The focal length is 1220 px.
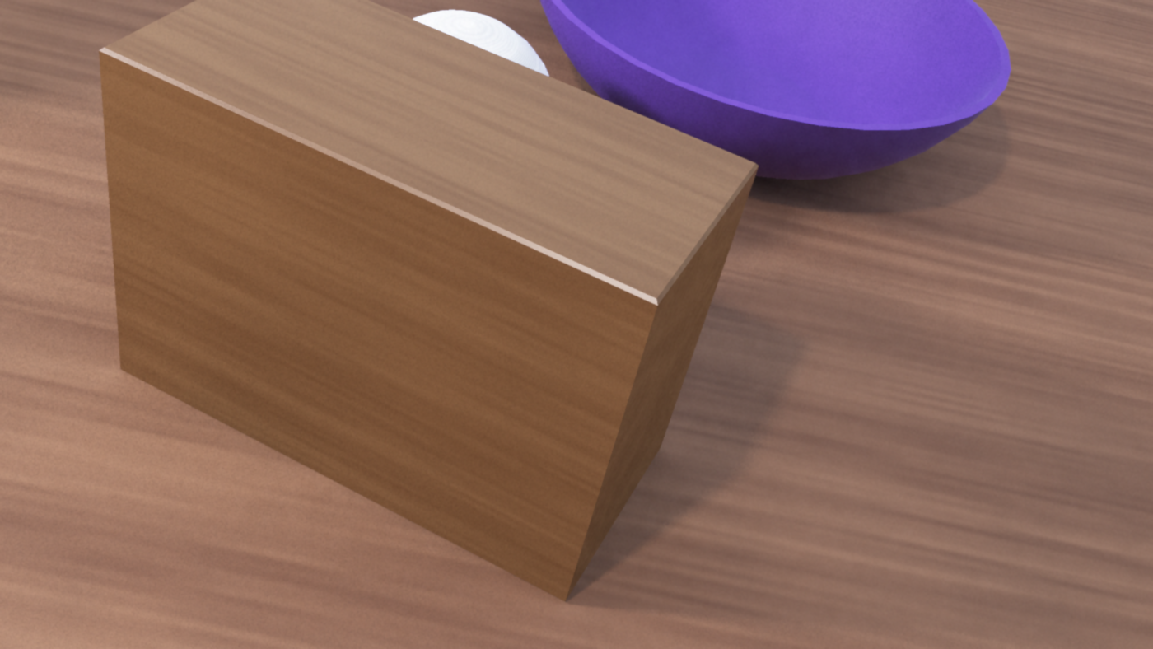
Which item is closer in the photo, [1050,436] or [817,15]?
[1050,436]

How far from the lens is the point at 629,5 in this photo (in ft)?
1.461

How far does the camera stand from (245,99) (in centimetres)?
22.5

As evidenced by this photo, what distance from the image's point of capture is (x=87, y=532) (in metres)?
0.249

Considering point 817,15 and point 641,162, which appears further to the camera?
point 817,15

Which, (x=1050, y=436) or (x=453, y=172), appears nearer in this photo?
(x=453, y=172)

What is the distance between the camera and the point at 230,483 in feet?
0.870

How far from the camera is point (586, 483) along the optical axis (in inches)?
9.27

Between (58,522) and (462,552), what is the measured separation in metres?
0.083

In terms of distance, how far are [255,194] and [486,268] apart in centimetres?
5.0

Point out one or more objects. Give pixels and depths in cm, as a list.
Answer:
- block (411,264): 22.4 cm

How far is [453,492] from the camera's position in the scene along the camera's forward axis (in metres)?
0.255

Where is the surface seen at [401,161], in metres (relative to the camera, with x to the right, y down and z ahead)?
(-0.032, -0.030, 0.220)

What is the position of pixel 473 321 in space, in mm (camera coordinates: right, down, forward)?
(-19, -1, 225)

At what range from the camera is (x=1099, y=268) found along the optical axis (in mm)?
400

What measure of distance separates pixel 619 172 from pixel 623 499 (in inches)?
3.20

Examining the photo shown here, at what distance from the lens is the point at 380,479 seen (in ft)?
0.862

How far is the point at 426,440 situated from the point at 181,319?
61 mm
